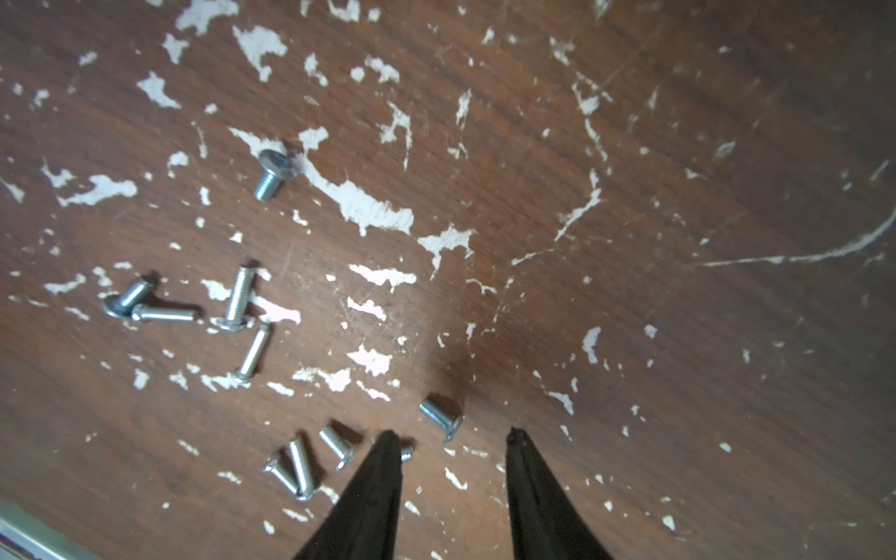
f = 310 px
1. How far must I push the gripper forward so the fingertips line up with the short screw near <343, 450>?
roughly 1.7 cm
2. If the gripper moves 1 cm in the direction it points, is it still short of the pan-headed screw near <297, 446>, or not?
yes
3. Do we move right or left to line up with the pan-headed screw near <297, 446>?
left
4. For this frame, decide whether the end effector is aligned with the short screw near <343, 450> to within 2.1 cm.
no
